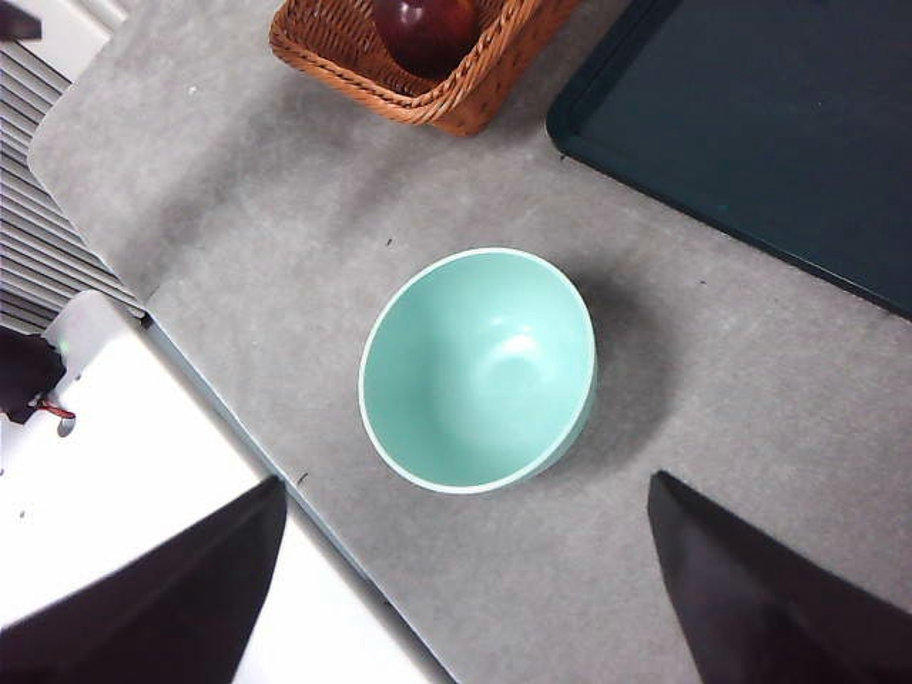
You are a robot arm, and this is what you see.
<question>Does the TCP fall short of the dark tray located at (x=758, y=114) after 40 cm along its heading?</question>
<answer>No.</answer>
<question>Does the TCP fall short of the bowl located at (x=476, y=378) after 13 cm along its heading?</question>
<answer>Yes.</answer>
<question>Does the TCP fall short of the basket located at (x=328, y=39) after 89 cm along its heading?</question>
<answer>No.</answer>
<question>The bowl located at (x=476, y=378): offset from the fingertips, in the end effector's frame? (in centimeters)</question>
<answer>Using the gripper's own axes, the move from the fingertips to the bowl located at (x=476, y=378) is 0.5 cm right, 7.5 cm down and 21.6 cm forward.</answer>
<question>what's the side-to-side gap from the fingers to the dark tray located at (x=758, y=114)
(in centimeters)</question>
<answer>The arm's lateral step to align the jaws with the dark tray located at (x=758, y=114) is 15.2 cm right.</answer>
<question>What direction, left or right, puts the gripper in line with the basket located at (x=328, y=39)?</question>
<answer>Relative to the end effector, the basket located at (x=328, y=39) falls on the left.</answer>
